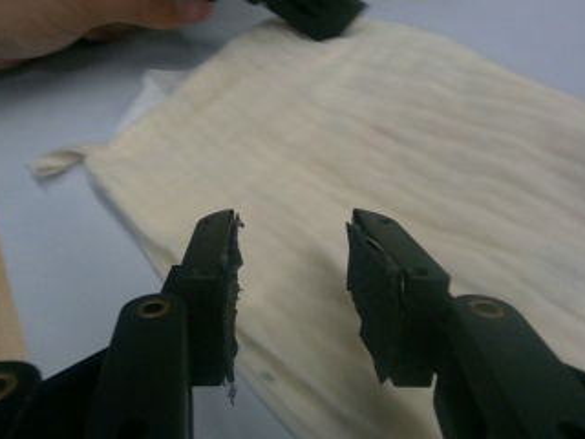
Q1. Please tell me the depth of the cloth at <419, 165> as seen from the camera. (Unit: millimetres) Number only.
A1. 157

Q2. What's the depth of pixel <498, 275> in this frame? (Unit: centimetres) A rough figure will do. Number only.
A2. 13

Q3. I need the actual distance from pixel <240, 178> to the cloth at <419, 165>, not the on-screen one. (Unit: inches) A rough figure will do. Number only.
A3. 3

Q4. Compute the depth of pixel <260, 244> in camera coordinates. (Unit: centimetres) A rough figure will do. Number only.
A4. 15

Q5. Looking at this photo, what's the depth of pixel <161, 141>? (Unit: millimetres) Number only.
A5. 172

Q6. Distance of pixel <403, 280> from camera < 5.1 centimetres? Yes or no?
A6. no

